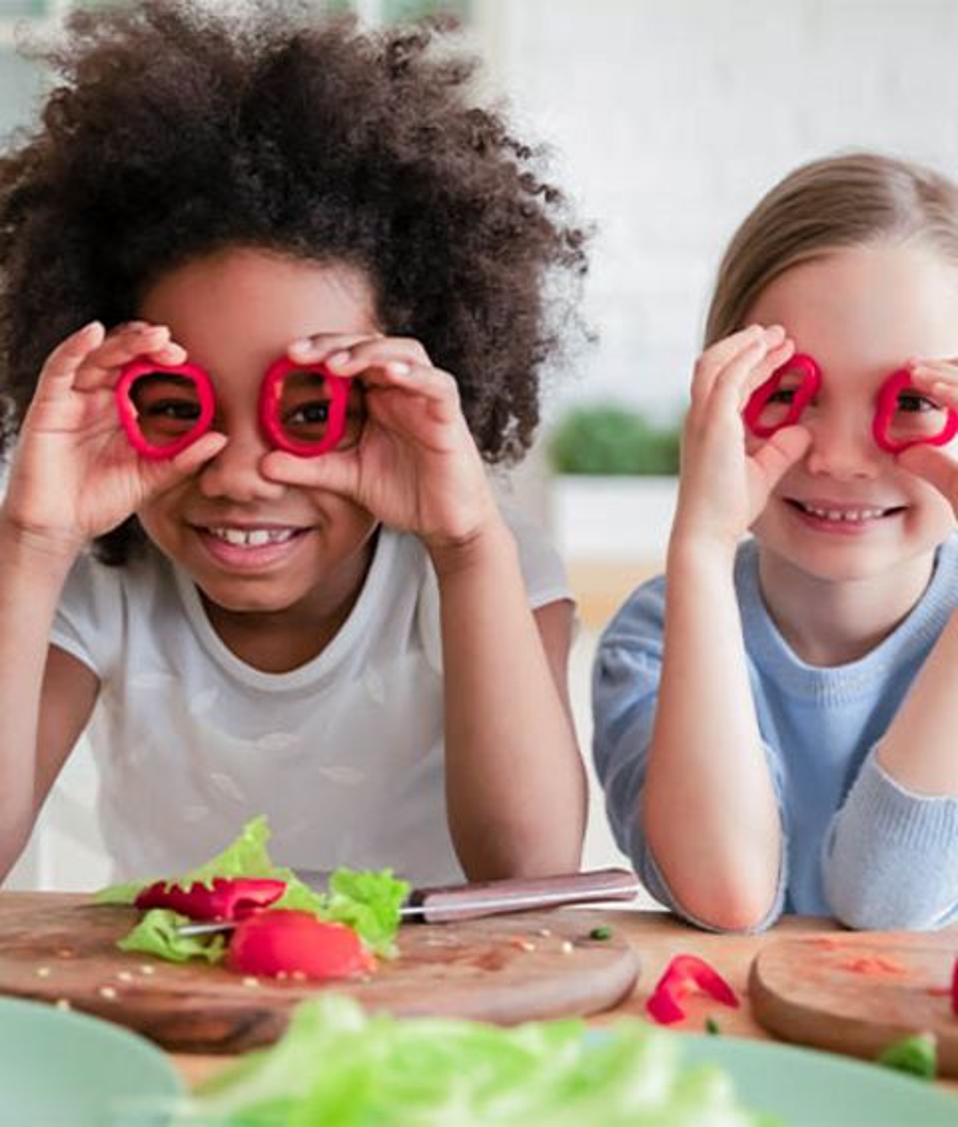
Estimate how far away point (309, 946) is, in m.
0.869
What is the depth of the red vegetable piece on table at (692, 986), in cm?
91.0
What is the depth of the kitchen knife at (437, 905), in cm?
99.1
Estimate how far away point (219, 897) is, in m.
0.935
